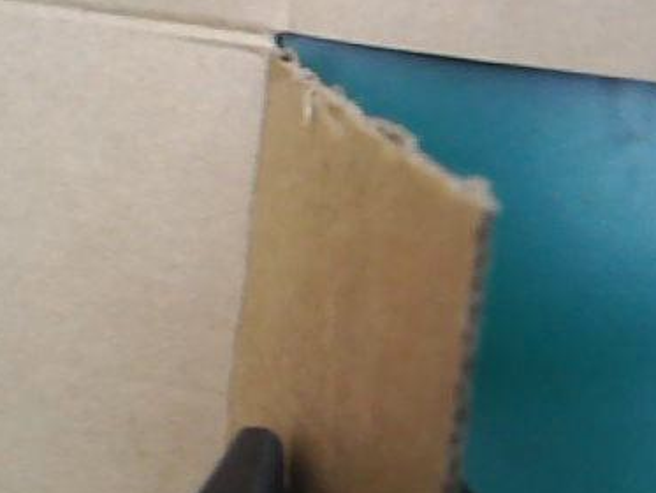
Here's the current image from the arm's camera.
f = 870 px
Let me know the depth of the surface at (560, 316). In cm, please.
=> The surface at (560, 316) sits about 14.9 cm away.
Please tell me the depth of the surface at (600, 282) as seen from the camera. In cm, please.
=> Estimated at 14.7 cm.
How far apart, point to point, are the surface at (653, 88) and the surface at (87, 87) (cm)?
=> Roughly 9.6 cm in a straight line.
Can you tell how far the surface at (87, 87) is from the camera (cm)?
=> 15.5 cm.
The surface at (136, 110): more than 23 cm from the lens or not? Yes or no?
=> No
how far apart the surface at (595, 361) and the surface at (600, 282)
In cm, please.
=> ~1.4 cm
